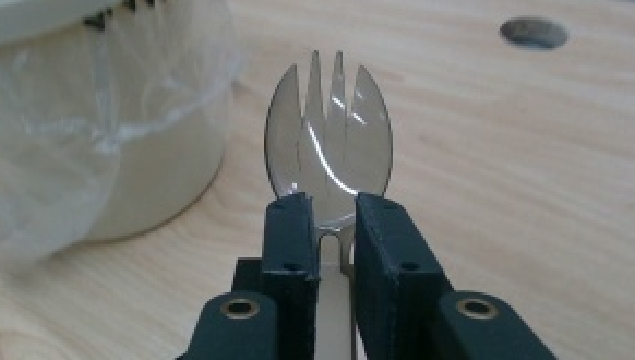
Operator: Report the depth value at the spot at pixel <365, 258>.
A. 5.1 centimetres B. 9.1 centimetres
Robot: B.
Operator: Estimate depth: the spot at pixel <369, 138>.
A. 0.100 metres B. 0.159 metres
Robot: B.
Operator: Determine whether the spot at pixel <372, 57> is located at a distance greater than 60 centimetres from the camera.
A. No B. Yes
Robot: A.
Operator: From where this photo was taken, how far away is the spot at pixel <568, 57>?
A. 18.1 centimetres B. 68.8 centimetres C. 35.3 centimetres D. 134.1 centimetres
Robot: C.
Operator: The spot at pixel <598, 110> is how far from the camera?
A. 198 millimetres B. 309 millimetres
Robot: B.
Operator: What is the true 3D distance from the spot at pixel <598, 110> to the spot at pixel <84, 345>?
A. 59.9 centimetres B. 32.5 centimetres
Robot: B.
